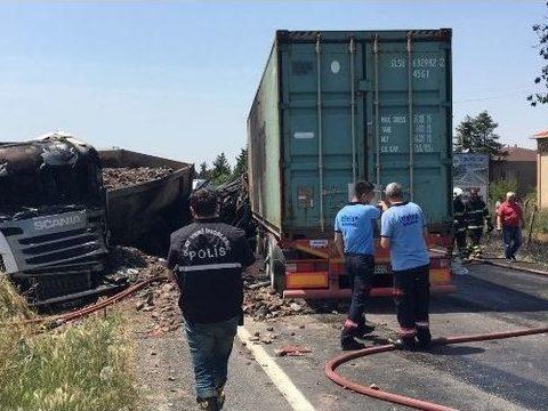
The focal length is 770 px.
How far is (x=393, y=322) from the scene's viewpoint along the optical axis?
32.4ft

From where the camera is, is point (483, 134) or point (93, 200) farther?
point (483, 134)

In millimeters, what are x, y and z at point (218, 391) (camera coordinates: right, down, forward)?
(-397, 1330, 5541)

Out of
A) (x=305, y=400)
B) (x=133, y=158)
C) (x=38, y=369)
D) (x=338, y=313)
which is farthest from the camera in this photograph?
(x=133, y=158)

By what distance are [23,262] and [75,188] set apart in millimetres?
1720

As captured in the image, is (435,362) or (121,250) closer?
(435,362)

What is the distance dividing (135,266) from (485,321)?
22.1 feet

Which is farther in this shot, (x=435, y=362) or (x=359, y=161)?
(x=359, y=161)

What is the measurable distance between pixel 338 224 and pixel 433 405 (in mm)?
3180

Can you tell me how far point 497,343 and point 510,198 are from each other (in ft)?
33.5

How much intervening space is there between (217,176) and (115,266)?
103 feet

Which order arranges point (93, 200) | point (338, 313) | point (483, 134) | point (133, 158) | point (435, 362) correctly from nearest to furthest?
point (435, 362) → point (338, 313) → point (93, 200) → point (133, 158) → point (483, 134)

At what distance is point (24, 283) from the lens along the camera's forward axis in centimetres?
1160

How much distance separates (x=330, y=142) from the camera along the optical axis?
1072cm

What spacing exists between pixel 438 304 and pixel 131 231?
759 cm

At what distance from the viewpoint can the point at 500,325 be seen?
30.7 feet

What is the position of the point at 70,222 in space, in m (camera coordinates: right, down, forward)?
(-3.25, 0.26, 12.32)

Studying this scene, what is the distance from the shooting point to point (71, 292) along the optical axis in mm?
12005

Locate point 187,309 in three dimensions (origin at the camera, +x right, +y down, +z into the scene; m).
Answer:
(-0.61, 0.74, 5.47)

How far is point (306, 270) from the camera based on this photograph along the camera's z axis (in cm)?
1060

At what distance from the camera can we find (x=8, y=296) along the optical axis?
6308mm

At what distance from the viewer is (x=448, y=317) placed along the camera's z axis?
33.0ft

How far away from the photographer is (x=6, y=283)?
646 cm
